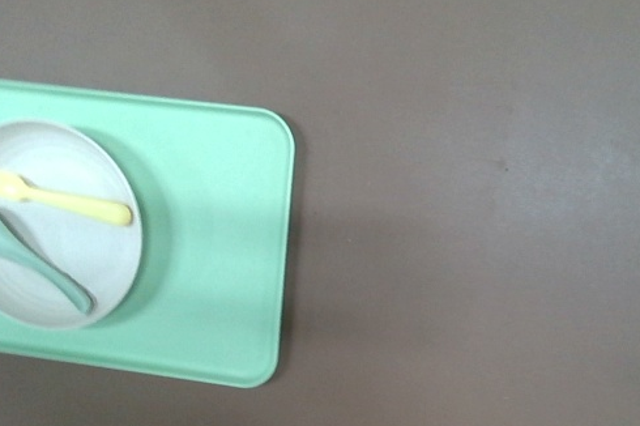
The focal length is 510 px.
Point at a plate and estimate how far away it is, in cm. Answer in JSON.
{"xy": [58, 158], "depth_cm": 47.9}
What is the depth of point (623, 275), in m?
0.459
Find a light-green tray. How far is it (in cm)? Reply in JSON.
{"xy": [205, 167], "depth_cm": 47.4}
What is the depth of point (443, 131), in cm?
45.2
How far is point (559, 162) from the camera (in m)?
0.447
